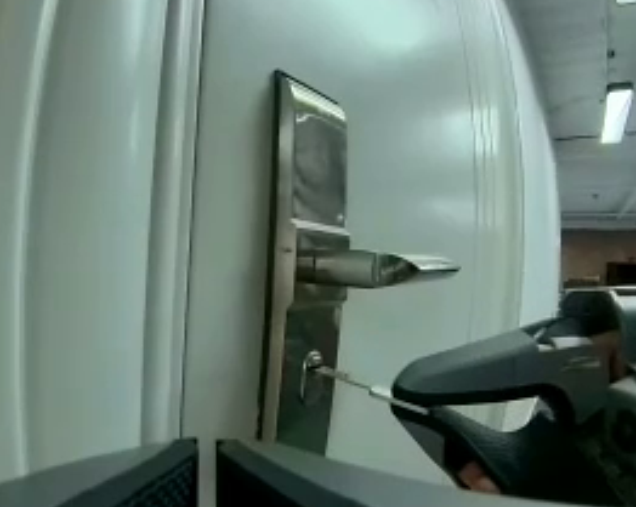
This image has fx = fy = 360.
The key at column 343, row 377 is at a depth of 0.28 m.
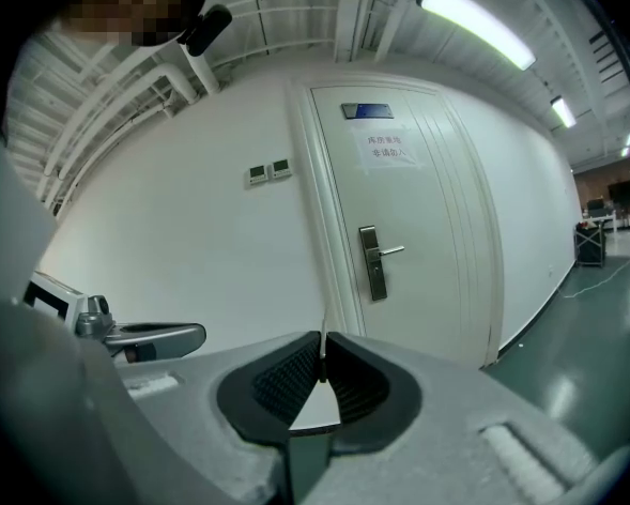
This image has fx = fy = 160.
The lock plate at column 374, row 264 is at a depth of 0.66 m.
